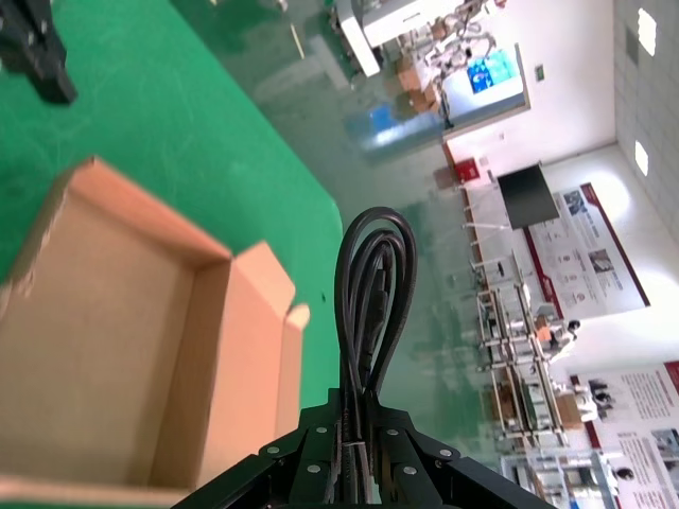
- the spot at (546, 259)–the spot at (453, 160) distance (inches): 87.4
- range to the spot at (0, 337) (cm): 29.6
